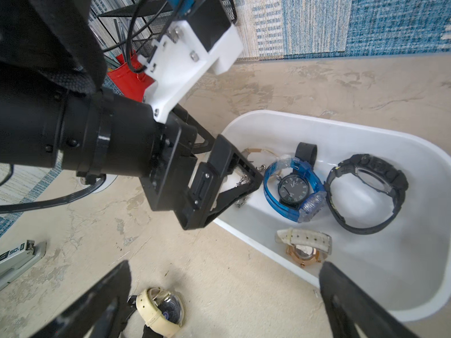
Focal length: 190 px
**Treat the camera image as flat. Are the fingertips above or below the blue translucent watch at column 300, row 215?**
Below.

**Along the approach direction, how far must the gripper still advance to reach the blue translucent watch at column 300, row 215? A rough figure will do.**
11 centimeters.

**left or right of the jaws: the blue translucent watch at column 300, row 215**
Right.

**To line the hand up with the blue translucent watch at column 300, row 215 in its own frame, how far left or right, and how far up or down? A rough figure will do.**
Right 8 centimeters; down 5 centimeters.

